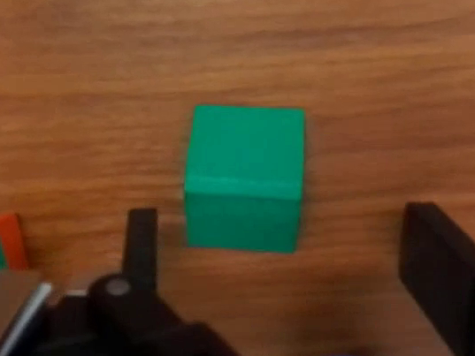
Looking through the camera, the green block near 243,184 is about 6.7 in away.
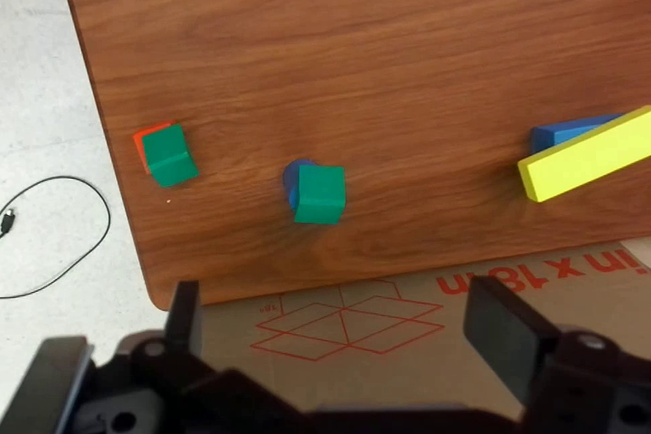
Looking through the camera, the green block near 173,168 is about 13.9 in away.
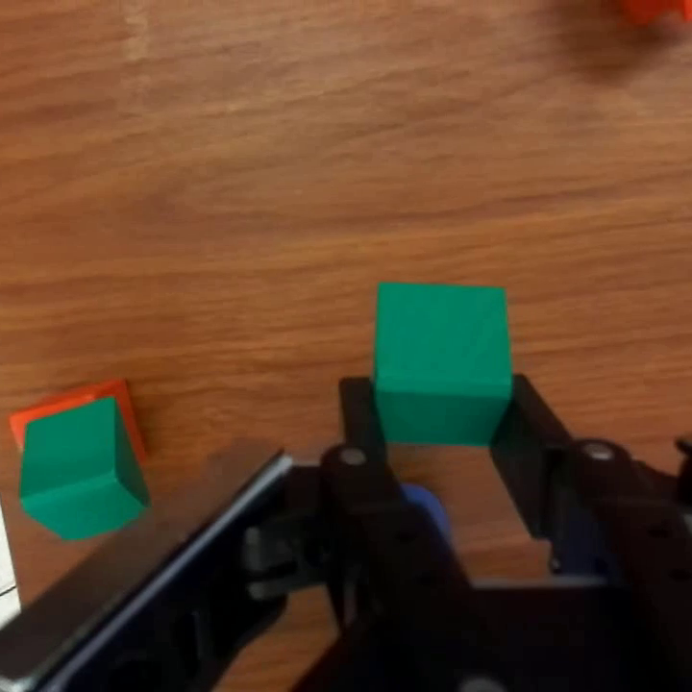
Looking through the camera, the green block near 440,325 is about 7.1 in away.
